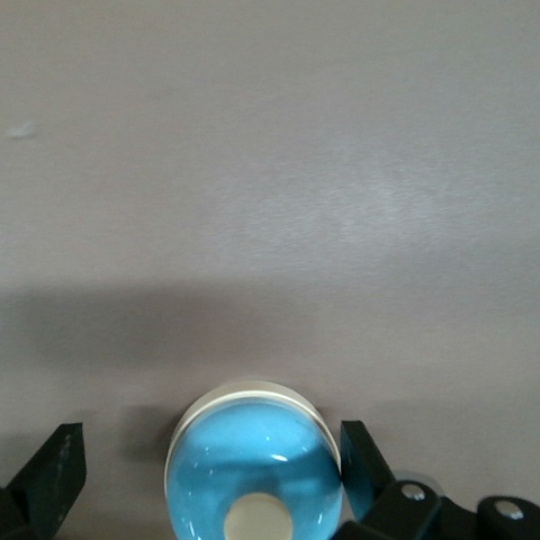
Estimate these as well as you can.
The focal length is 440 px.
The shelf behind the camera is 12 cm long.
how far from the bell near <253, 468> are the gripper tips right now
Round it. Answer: around 4 cm
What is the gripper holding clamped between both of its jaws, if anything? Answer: Nothing, the jaws are open
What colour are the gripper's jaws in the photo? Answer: The gripper's jaws are black.
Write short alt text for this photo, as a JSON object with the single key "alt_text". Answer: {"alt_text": "A shiny blue dome with a cream rim and button between black gripper jaws on a plain greyish surface"}
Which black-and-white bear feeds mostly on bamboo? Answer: The giant panda
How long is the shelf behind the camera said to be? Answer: The shelf is said to be 12 cm long.
